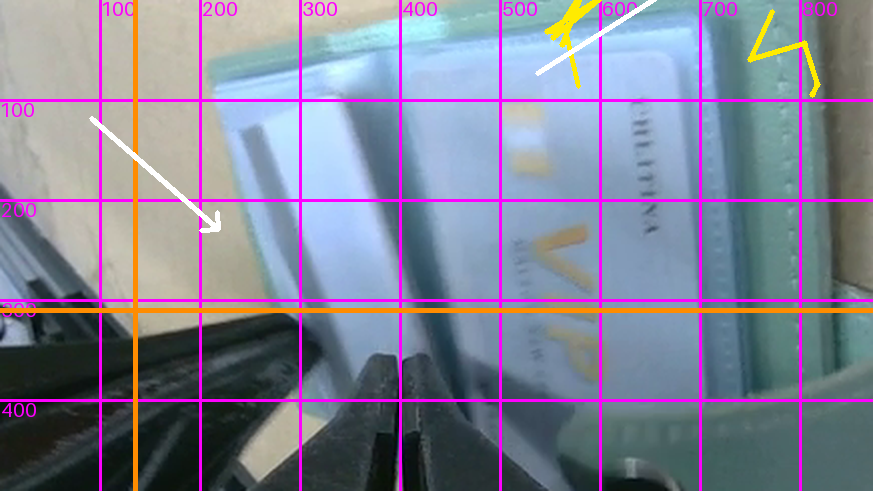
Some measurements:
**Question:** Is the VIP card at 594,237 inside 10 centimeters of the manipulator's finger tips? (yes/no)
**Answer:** yes

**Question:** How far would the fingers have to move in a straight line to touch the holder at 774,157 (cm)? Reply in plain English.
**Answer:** I'd put it at 7.9 centimeters.

